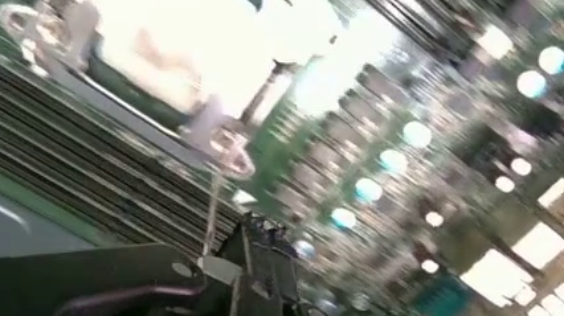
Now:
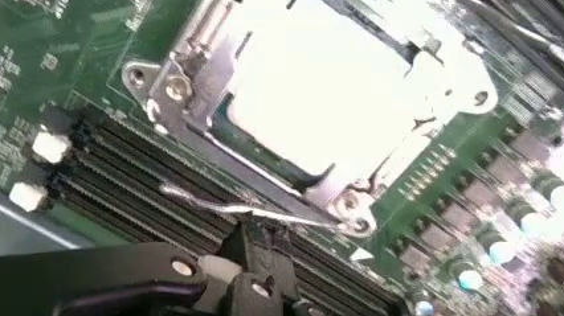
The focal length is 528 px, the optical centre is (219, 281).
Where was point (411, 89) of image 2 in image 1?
[263, 29]
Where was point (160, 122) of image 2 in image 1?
[41, 65]
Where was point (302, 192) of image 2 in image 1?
[179, 133]
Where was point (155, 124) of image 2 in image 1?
[36, 67]
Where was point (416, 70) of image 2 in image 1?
[266, 11]
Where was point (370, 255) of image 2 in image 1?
[251, 198]
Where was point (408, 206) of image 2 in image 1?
[280, 147]
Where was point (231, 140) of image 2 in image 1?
[106, 81]
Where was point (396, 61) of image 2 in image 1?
[242, 2]
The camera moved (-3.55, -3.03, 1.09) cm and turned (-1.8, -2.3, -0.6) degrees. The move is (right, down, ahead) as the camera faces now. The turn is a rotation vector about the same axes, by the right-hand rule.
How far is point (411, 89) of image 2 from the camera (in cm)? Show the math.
Same point in image 1: (263, 29)
Lens distortion: small
Without the rotation = (263, 29) rotated by (1.8, 2.3, 0.6) degrees = (288, 8)
Parallax in x = 288 - 411 = -123 px
Pixels from centre = 288 - 219 = 69 px
Depth = (focal length * move right - pixels from centre * move ahead) / parallax = (528 * (-3.55) - 69 * 1.09) / (-123) = (-1874.4 - 75.21) / (-123) = -1949.61 / (-123) = 15.9 cm
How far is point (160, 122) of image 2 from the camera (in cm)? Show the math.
Same point in image 1: (41, 65)
Lens distortion: small
Without the rotation = (41, 65) rotated by (1.8, 2.3, 0.6) degrees = (64, 46)
Parallax in x = 64 - 160 = -96 px
Pixels from centre = 64 - 219 = -155 px
Depth = (focal length * move right - pixels from centre * move ahead) / parallax = (528 * (-3.55) - (-155) * 1.09) / (-96) = (-1874.4 - (-168.95)) / (-96) = -1705.45 / (-96) = 17.8 cm
